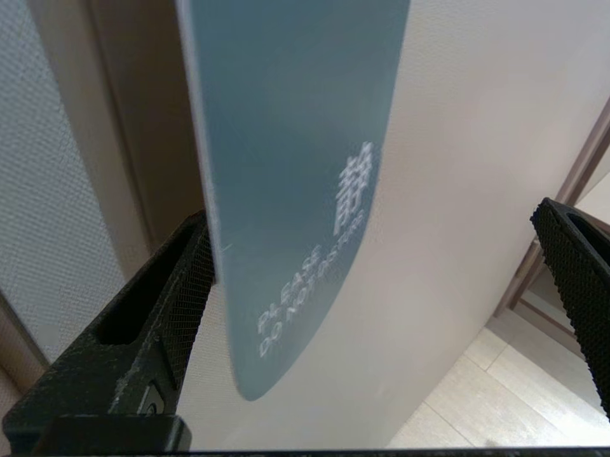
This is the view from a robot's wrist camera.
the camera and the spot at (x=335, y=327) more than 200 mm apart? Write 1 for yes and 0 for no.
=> 1
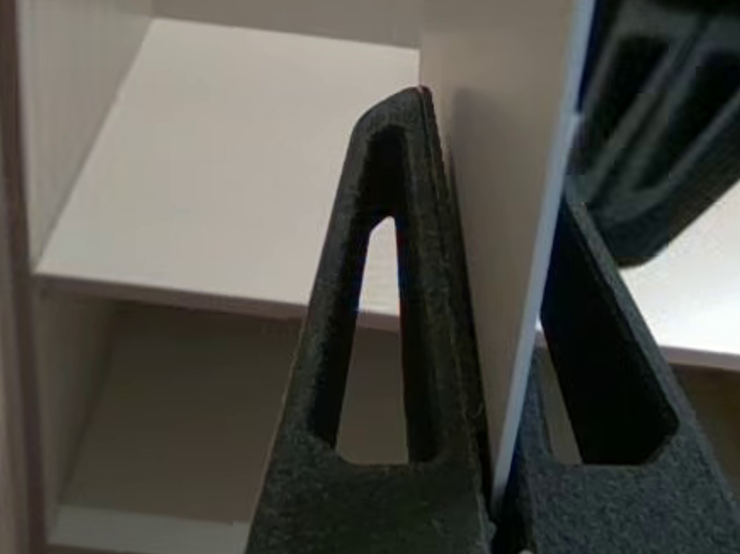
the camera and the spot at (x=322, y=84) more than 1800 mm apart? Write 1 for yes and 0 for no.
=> 0
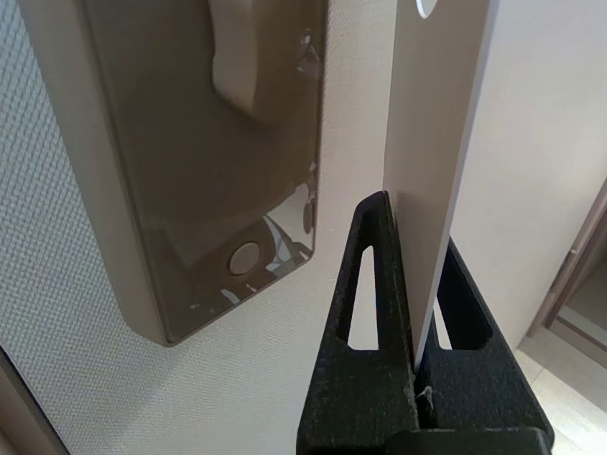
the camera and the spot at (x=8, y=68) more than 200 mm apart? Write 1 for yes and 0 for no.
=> 0
